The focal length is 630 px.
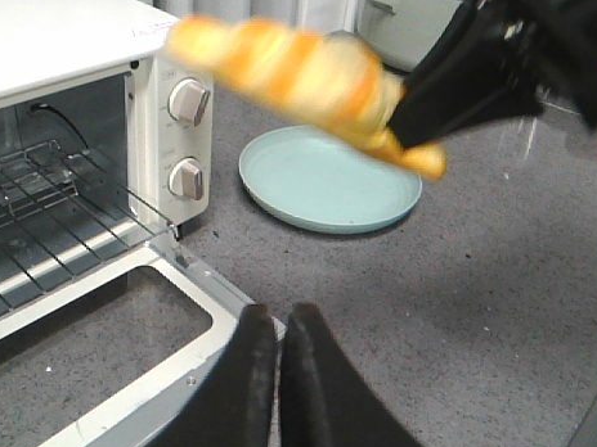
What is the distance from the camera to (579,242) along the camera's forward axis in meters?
0.666

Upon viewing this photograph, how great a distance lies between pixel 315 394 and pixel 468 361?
464mm

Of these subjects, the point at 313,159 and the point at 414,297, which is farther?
the point at 313,159

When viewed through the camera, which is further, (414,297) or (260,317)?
(414,297)

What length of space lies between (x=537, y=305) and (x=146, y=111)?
37.9 cm

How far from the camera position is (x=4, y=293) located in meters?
0.461

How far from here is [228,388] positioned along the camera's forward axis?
3.33 inches

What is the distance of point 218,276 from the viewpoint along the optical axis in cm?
50.9

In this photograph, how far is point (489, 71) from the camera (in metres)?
0.286

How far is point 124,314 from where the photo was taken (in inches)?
20.19

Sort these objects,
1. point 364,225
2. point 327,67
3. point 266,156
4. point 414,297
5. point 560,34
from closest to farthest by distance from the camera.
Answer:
point 560,34 < point 327,67 < point 414,297 < point 364,225 < point 266,156

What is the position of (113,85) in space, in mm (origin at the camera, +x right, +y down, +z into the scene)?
(-146, -110, 493)

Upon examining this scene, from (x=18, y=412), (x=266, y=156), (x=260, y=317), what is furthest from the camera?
(x=266, y=156)

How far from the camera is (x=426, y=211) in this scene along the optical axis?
0.679 m

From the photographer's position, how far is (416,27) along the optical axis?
0.909 m

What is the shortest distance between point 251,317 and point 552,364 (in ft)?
1.580

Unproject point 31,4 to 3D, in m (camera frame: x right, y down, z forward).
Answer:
(-0.207, -0.170, 0.478)

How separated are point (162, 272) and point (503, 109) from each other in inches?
12.02

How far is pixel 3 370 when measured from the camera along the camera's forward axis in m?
0.458

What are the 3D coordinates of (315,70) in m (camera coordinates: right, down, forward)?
(0.008, -0.071, 0.288)

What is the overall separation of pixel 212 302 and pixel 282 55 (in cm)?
25.2

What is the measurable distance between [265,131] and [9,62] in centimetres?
40.8

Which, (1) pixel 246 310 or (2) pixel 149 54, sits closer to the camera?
(1) pixel 246 310
